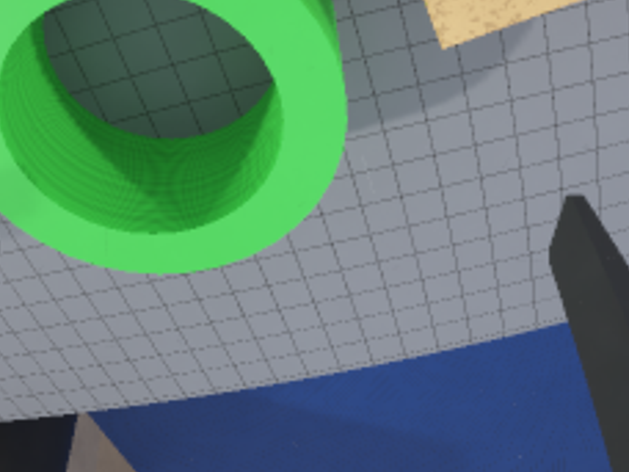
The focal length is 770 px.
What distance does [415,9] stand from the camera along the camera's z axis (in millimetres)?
225

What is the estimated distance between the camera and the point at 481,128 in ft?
0.84

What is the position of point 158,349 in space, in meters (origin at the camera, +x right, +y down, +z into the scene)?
(-0.067, 0.050, 0.326)

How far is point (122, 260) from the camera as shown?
0.22 meters

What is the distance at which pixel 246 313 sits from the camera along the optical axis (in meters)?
0.31

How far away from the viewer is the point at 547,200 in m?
0.28

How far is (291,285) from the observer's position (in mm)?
302

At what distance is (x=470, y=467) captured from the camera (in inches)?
77.28

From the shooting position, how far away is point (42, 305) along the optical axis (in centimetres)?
30.7

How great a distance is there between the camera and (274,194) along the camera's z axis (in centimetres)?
20.9
